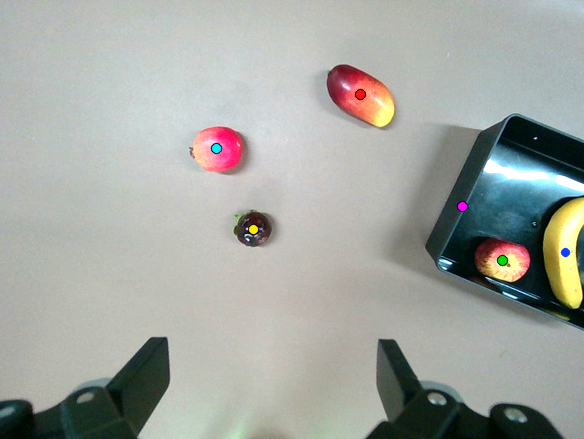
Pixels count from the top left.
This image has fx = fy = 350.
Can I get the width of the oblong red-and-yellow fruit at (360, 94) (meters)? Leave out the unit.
0.062
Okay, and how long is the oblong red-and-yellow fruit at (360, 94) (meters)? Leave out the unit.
0.117
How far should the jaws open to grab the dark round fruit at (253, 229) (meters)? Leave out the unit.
0.062
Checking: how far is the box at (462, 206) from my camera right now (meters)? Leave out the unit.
0.521
